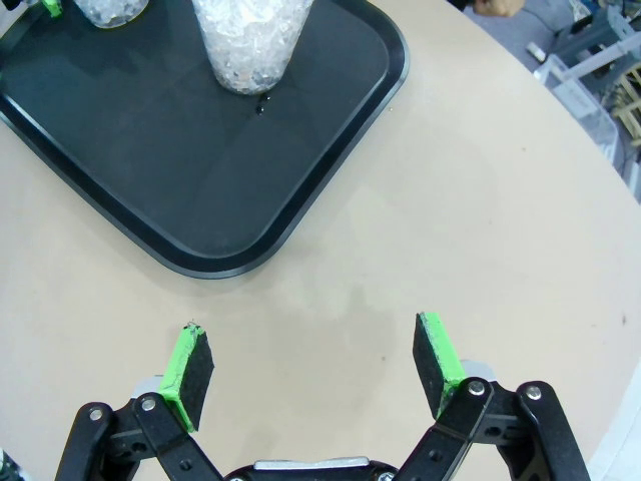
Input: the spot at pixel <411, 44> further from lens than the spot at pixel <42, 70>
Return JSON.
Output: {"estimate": true}
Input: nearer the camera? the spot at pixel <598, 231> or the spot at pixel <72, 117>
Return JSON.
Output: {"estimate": "spot at pixel <72, 117>"}
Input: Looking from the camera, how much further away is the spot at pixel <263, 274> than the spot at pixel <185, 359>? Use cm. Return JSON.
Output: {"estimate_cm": 13.6}
